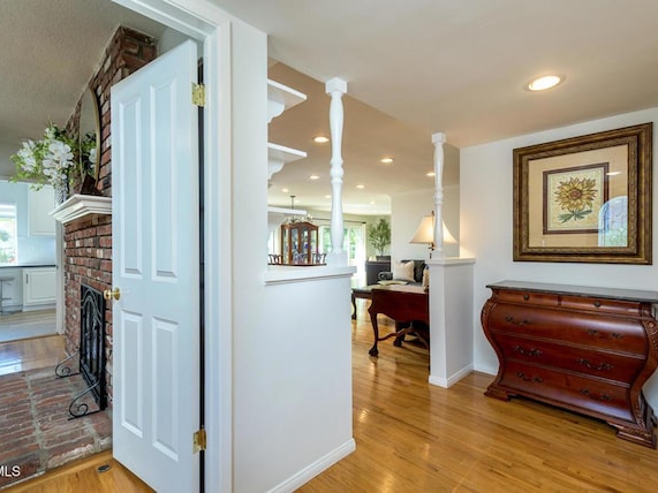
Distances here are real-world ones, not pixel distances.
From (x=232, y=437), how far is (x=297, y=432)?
14.7 inches

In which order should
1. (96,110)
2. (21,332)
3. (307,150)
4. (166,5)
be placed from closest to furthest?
(166,5) → (96,110) → (307,150) → (21,332)

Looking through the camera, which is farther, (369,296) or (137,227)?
(369,296)

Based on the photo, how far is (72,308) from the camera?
122 inches

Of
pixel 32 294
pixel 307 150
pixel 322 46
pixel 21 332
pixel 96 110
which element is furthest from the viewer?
pixel 32 294

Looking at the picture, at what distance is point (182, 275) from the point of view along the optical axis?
4.62 ft

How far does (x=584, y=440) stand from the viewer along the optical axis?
1.98m

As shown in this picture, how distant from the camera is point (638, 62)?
1.68 metres

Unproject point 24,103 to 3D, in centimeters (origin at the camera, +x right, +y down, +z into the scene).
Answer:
(-247, -117, 281)

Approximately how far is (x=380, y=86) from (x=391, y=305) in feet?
7.25

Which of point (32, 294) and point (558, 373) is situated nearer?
point (558, 373)

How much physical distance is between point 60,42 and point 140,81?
0.83 m

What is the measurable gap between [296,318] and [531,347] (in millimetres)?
1847

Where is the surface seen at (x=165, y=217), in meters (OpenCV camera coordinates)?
(-0.70, -0.13, 1.47)

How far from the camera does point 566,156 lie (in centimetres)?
260

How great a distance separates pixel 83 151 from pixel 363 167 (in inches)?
128

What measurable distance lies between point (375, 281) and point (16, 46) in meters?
7.08

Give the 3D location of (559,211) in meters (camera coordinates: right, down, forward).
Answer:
(1.86, -0.28, 2.64)

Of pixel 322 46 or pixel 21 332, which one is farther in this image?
pixel 21 332

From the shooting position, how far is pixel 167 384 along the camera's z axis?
4.89ft

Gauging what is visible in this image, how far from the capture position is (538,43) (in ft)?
5.02

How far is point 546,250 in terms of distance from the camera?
271 cm

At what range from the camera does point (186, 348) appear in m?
1.40
